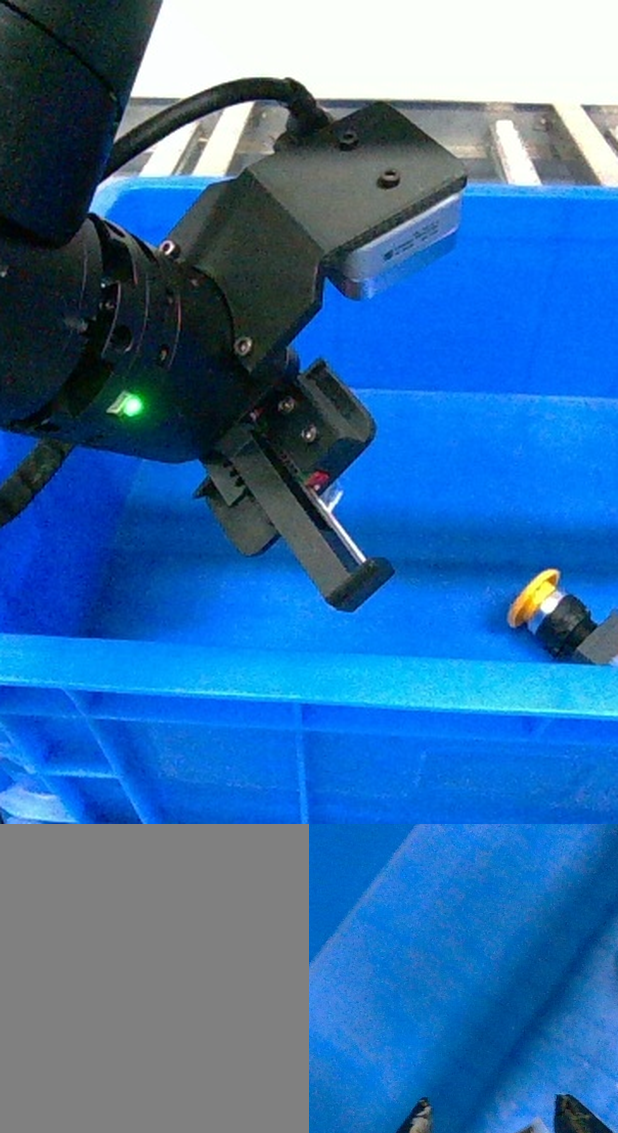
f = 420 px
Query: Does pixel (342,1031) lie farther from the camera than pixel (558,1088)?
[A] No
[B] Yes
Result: B
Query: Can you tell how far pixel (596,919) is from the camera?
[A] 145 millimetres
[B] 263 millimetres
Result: B
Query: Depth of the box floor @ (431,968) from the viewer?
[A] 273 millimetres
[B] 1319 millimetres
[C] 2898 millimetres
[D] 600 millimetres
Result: A
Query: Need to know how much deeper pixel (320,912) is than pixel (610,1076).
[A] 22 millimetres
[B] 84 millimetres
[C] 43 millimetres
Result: C
